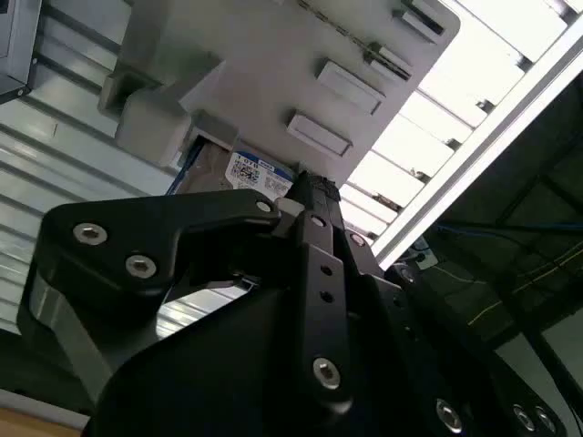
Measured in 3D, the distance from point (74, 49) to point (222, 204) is 27.3 cm.
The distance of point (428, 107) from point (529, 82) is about 8.2 cm.
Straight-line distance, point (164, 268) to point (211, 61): 25.1 cm.
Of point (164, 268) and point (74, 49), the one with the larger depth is point (74, 49).
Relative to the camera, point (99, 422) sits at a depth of 5.0 cm.
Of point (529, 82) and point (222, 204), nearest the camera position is point (222, 204).
